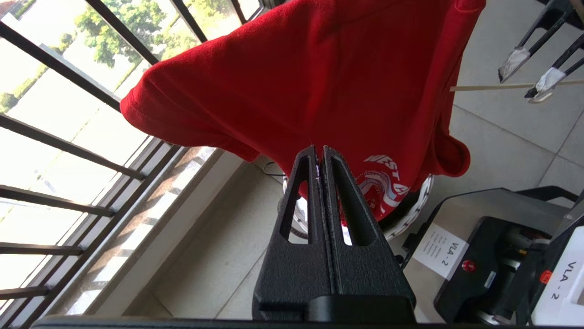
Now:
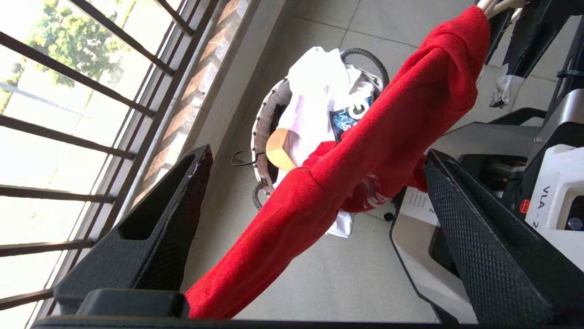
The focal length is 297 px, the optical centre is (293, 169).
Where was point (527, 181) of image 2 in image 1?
[551, 254]
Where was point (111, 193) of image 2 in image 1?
[143, 171]
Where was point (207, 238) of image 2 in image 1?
[214, 237]
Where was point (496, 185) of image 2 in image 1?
[512, 254]
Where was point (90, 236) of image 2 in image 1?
[112, 207]
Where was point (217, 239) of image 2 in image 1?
[224, 241]
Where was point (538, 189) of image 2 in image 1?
[562, 263]
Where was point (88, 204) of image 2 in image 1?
[119, 175]
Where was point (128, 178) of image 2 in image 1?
[162, 161]
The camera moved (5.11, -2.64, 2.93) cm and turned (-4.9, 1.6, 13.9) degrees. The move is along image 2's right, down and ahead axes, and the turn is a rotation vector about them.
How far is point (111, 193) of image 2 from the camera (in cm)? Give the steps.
Match in image 1: (143, 171)
Lens distortion: small
With the camera's turn undone = (143, 171) rotated by (4.9, -1.6, -13.9) degrees = (135, 183)
Disparity in x = 135 - 111 = 24 px
Pixels from centre = 135 - 293 = -158 px
Depth = (focal length * move right - pixels from centre * move ahead) / disparity = (297 * 5.11 - (-158) * 2.93) / 24 = (1517.67 - (-462.94)) / 24 = 1980.61 / 24 = 82.5 cm
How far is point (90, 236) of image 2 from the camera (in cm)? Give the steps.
Match in image 1: (112, 207)
Lens distortion: small
With the camera's turn undone = (112, 207) rotated by (4.9, -1.6, -13.9) degrees = (115, 225)
Disparity in x = 115 - 90 = 25 px
Pixels from centre = 115 - 293 = -178 px
Depth = (focal length * move right - pixels from centre * move ahead) / disparity = (297 * 5.11 - (-178) * 2.93) / 25 = (1517.67 - (-521.54)) / 25 = 2039.21 / 25 = 81.6 cm
